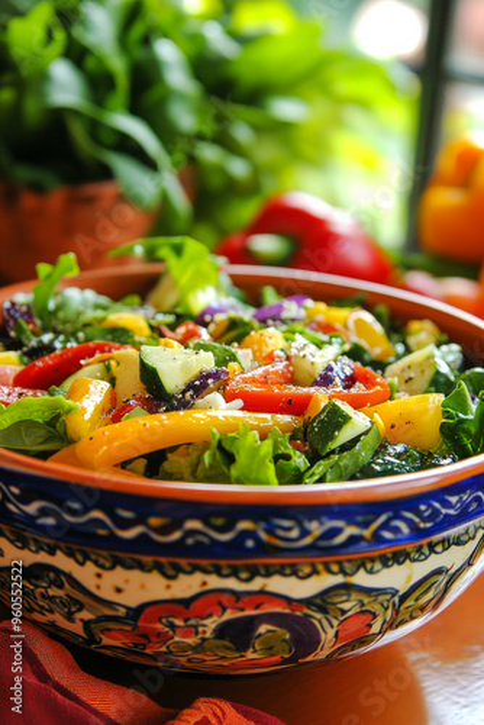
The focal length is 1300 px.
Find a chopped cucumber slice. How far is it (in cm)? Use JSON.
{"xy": [170, 369], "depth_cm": 48.3}
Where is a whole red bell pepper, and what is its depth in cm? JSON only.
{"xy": [313, 239], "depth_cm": 84.4}
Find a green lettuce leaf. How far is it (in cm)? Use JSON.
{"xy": [181, 268], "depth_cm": 61.8}
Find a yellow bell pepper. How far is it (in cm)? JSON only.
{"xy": [164, 434], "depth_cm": 45.1}
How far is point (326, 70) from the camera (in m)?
0.966
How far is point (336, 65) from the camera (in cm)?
96.8
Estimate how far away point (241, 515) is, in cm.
41.0
